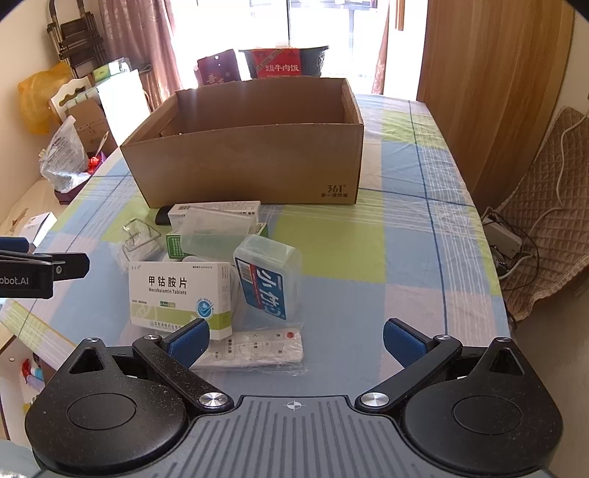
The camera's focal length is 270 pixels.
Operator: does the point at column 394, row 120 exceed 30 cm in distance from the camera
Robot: Yes.
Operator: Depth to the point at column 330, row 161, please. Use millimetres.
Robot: 343
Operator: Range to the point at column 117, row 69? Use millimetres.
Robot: 1042
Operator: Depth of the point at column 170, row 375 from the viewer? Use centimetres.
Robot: 6.3
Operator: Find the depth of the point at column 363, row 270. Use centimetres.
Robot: 32.6
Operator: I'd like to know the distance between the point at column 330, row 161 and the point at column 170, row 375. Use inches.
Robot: 13.0
